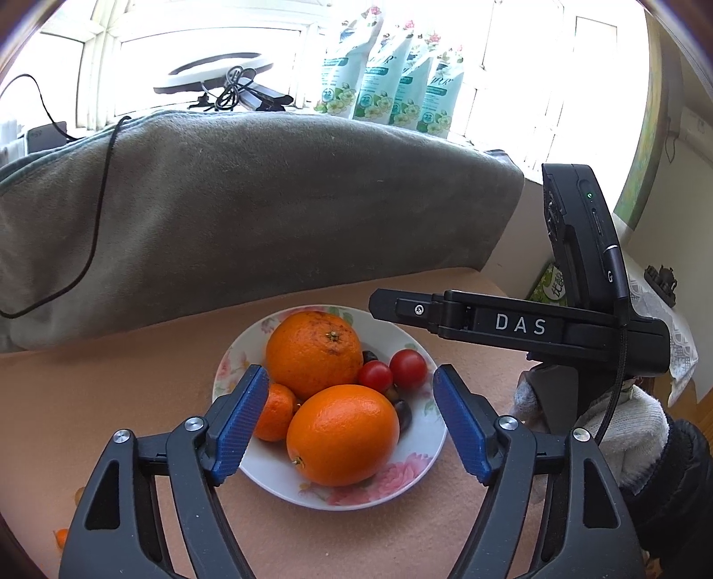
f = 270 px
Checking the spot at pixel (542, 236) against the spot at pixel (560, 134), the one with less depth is the spot at pixel (542, 236).
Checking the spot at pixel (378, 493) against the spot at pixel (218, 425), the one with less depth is the spot at pixel (218, 425).
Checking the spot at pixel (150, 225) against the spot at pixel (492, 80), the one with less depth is the spot at pixel (150, 225).
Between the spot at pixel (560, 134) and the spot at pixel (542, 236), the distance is 152.7 centimetres.
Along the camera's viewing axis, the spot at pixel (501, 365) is 27.4 centimetres out.
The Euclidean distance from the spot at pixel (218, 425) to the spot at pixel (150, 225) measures 16.3 centimetres.
